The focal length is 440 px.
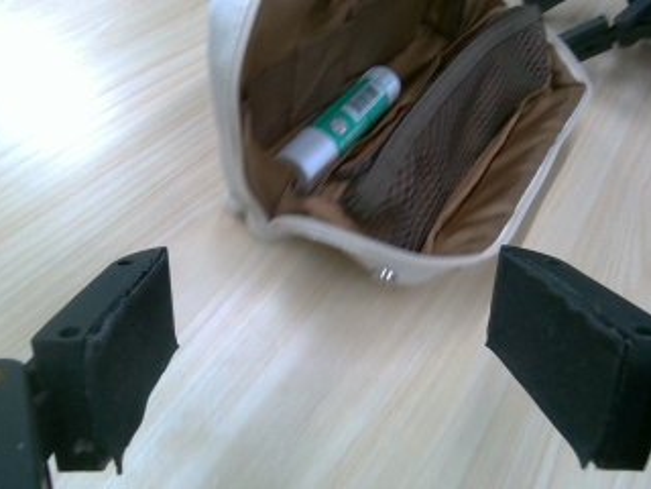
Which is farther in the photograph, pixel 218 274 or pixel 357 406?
pixel 218 274

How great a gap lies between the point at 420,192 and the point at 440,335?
0.064m

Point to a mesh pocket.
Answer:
(458, 143)

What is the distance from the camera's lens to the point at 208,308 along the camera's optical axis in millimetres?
192

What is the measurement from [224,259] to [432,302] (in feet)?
0.324

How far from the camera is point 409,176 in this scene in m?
0.201

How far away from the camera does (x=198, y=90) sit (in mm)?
267

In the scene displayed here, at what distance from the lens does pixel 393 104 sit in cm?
26.2

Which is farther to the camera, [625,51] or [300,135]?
[625,51]

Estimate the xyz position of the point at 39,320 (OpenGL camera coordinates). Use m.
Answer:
(-0.121, -0.032, -0.177)

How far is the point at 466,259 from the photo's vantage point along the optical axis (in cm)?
19.9

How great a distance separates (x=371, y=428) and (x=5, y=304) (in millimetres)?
163

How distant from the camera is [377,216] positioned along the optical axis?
192 mm

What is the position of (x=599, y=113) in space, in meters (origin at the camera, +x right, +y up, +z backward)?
(0.176, 0.085, -0.300)

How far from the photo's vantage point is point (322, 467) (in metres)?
0.165

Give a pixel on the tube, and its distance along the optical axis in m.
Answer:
[344,117], 0.238 m

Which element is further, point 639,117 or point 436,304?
point 639,117

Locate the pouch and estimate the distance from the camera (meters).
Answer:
[468,255], 0.204 meters

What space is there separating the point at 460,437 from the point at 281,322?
85 millimetres

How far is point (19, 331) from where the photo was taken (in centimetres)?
17.4
